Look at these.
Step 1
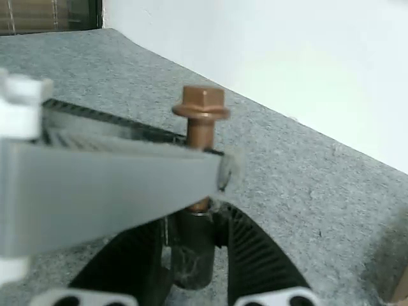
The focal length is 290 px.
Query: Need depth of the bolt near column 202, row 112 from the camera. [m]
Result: Roughly 0.096m from the viewpoint.
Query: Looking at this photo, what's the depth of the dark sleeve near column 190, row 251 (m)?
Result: It's roughly 0.113m from the lens.
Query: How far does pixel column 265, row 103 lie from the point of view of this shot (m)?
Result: 0.506m, roughly.
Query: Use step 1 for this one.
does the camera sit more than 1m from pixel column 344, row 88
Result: No
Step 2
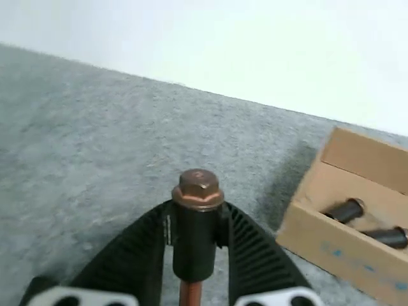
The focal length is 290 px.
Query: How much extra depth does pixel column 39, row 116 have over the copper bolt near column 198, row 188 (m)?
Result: Estimated 0.257m.
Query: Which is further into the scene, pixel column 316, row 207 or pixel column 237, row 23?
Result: Pixel column 237, row 23 is further.
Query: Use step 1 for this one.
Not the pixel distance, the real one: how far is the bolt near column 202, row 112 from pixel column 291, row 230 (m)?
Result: They're about 0.220m apart.
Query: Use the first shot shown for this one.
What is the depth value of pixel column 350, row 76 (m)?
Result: The depth is 0.412m.
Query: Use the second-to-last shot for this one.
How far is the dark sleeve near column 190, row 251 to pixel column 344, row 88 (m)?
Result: approx 0.392m
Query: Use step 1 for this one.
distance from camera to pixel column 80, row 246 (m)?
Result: It's 0.225m away.
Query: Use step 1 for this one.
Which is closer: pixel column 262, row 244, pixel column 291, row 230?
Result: Pretty sure it's pixel column 262, row 244.
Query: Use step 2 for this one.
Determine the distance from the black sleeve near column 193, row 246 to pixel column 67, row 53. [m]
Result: About 0.515m.
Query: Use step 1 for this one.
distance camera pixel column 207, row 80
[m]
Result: Looks like 0.553m.
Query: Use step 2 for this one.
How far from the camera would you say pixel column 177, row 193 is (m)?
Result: Somewhere near 0.114m.
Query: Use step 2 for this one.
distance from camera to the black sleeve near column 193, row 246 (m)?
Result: Its depth is about 0.112m.
